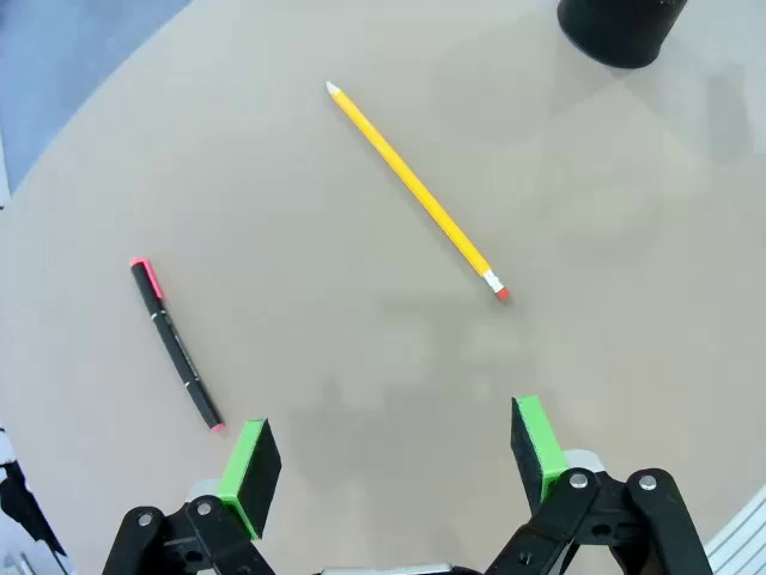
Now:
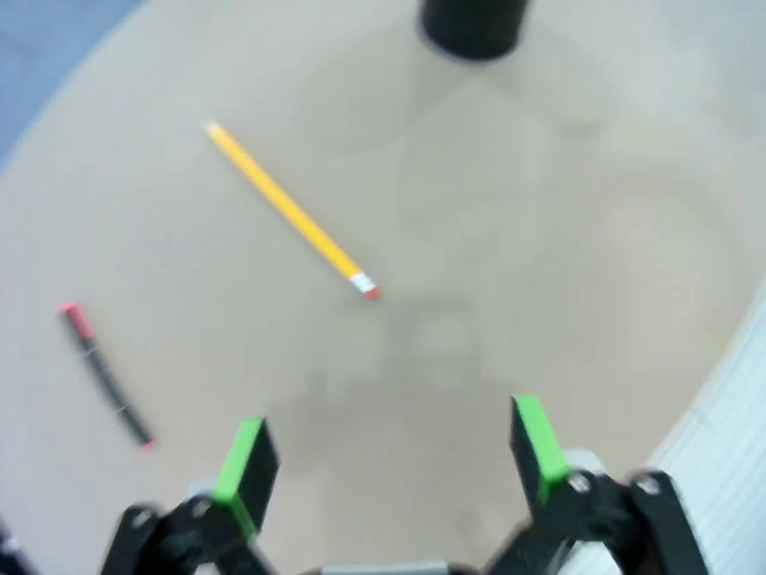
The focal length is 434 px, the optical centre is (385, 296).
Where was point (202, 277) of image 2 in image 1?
[309, 250]
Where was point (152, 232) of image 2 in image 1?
[254, 195]
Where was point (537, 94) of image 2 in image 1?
[675, 111]
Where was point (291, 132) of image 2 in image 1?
[424, 109]
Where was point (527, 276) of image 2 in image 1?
[654, 297]
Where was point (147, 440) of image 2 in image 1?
[219, 420]
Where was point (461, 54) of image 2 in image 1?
[601, 59]
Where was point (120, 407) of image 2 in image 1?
[191, 380]
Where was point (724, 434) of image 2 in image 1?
out of view
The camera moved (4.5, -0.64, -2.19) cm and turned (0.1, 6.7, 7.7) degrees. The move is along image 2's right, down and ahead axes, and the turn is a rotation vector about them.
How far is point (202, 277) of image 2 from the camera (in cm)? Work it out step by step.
Same point in image 1: (309, 250)
Lens distortion: too large to triangulate
Depth by eye ~ 28.6 cm
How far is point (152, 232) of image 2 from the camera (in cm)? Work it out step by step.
Same point in image 1: (254, 195)
Lens distortion: too large to triangulate
Depth by eye ~ 29.2 cm
